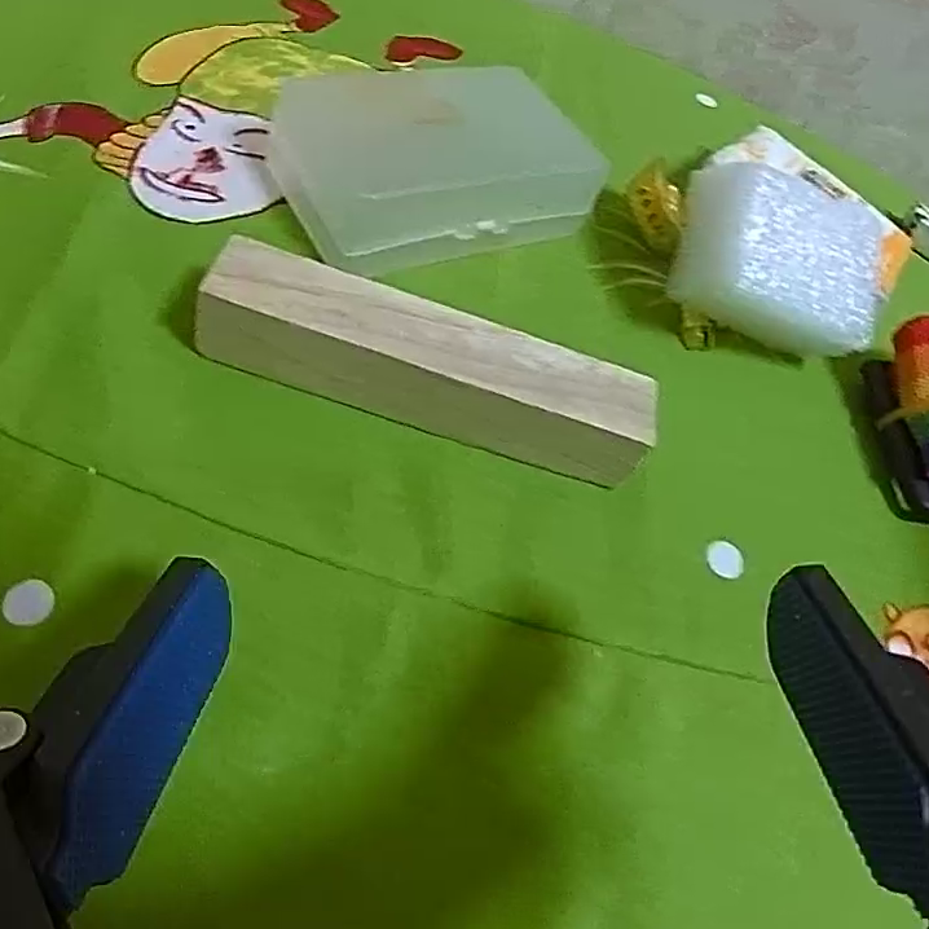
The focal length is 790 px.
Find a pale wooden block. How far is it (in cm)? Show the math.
Location: (303, 322)
Edge pixels: (199, 288), (652, 443)
Size in the image = √((652 − 199)² + (443 − 288)²) = 479 px
True size ≈ 9.8 cm
Depth = focal length × true size / size in the image = 790 × 9.8 / 479 = 16.2 cm
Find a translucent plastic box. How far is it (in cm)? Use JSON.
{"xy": [418, 164], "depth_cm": 19.0}
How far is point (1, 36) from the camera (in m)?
0.206
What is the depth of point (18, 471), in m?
0.128
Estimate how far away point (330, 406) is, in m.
0.164
